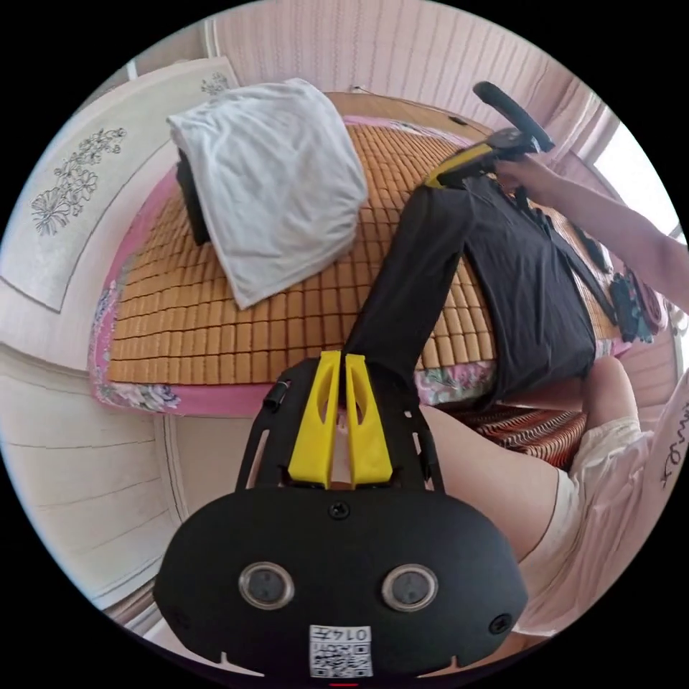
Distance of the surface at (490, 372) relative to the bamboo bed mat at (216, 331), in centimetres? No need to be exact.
46
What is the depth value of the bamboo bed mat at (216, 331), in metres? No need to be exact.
0.28
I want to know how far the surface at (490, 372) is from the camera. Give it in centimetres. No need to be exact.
30
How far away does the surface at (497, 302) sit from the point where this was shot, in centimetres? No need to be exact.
31
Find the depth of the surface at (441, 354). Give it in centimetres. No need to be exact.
29
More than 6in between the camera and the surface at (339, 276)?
Yes.
